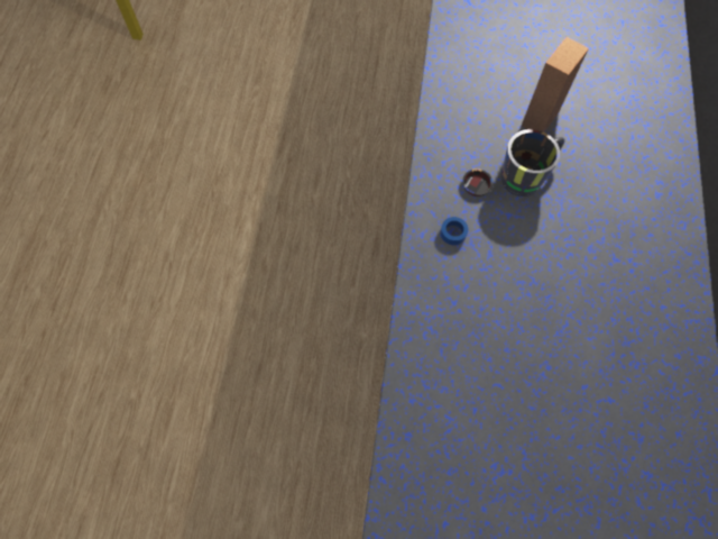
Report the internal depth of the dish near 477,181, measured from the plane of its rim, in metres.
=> 0.010
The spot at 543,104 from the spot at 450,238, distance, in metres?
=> 0.306
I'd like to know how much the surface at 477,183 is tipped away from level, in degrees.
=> 0
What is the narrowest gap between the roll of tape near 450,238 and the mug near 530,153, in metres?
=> 0.112
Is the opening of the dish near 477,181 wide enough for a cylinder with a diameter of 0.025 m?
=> Yes
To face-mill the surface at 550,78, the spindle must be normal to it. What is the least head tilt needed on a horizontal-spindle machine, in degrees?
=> 0
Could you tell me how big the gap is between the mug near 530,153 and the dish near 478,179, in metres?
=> 0.019
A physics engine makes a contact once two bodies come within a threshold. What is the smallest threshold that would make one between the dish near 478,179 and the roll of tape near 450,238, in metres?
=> 0.060
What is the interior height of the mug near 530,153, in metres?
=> 0.089
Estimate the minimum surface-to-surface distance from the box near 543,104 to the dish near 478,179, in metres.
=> 0.139
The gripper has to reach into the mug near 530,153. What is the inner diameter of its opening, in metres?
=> 0.081
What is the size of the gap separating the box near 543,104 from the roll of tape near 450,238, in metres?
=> 0.253
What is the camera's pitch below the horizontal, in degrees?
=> 66
